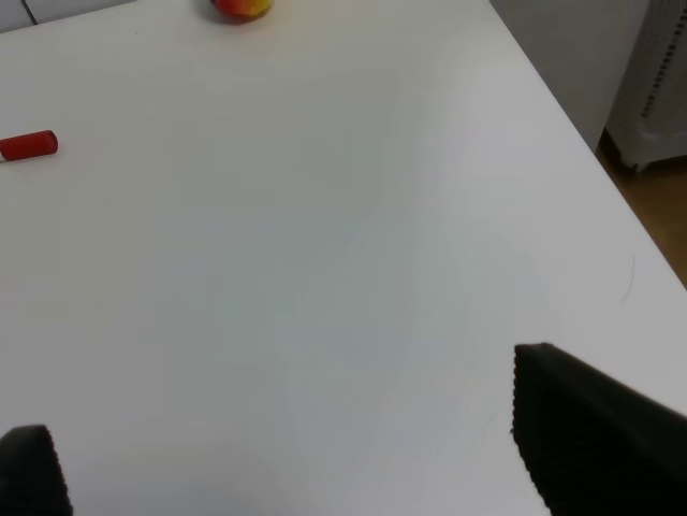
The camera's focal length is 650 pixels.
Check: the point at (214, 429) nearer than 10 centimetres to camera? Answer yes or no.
No.

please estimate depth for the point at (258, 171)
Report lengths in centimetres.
46.0 centimetres, roughly.

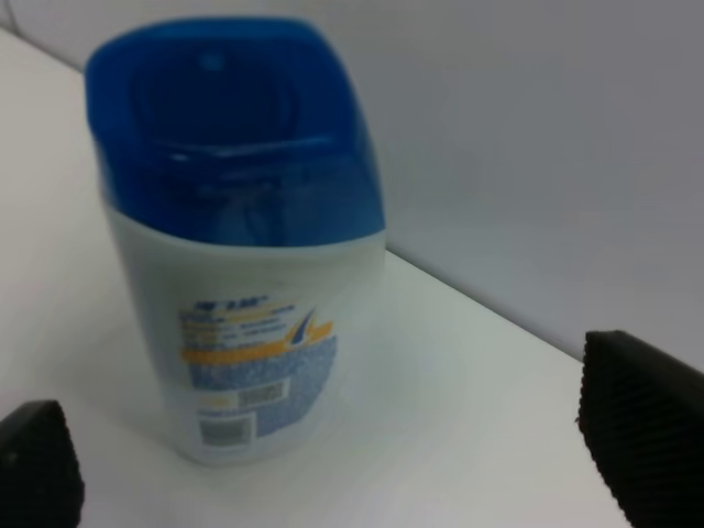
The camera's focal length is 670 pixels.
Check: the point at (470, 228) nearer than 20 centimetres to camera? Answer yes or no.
No.

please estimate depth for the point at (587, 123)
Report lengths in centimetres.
20.8 centimetres, roughly.

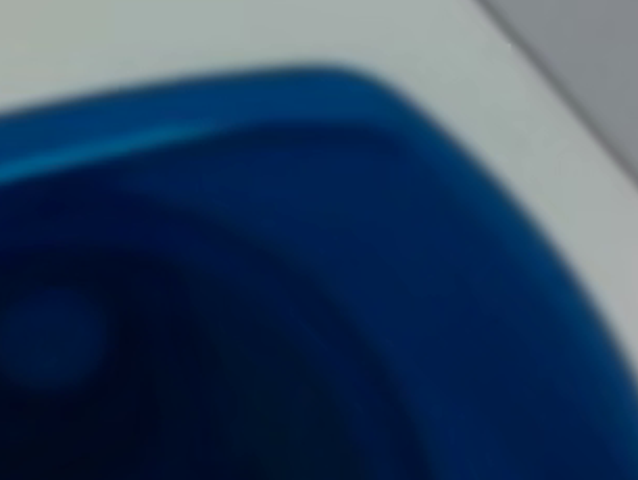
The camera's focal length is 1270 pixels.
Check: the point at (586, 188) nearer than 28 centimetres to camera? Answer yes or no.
No.

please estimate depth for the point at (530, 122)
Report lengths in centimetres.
52.0 centimetres, roughly.

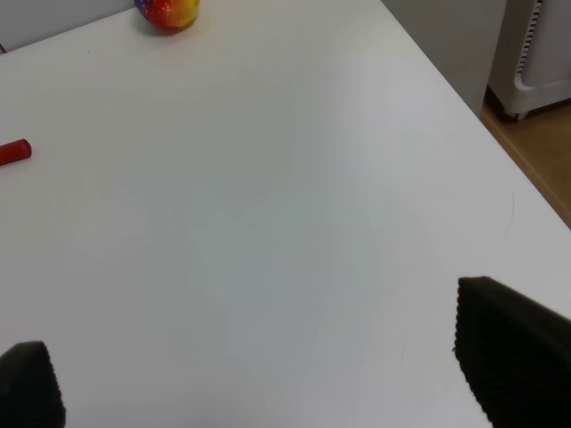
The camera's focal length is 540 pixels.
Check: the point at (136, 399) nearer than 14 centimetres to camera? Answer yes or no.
No.

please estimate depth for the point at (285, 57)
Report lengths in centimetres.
53.9 centimetres, roughly.

